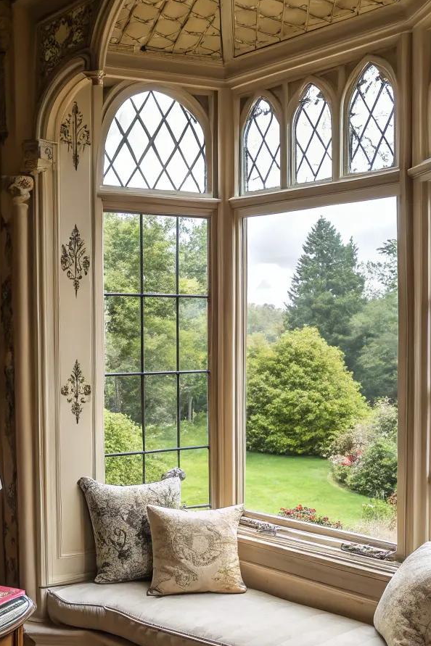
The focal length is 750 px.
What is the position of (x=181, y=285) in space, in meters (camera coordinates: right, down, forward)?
(-0.18, -0.19, 3.85)

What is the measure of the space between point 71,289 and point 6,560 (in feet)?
4.33

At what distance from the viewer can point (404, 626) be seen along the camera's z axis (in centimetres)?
245

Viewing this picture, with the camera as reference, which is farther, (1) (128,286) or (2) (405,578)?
(1) (128,286)

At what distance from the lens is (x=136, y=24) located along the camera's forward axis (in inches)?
140

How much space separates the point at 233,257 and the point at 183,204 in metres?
0.36

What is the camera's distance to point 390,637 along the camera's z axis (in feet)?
8.24

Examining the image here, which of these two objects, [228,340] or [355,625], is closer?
[355,625]

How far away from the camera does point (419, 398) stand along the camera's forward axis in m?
3.04

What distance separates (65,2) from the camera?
3.35m

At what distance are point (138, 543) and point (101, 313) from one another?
1.10 m

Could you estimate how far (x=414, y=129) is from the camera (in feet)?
10.3

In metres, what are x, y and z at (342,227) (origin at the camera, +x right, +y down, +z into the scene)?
(0.58, -0.43, 3.47)

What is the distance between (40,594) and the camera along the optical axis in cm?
326

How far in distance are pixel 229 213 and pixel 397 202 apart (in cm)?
95

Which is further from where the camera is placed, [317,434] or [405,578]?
[317,434]

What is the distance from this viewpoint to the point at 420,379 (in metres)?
3.04

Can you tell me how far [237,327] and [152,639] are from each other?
5.31 ft

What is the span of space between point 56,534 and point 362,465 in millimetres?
1427

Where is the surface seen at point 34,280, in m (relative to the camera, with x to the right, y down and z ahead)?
(-0.81, -0.19, 3.39)

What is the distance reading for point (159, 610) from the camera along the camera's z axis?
2.97 m
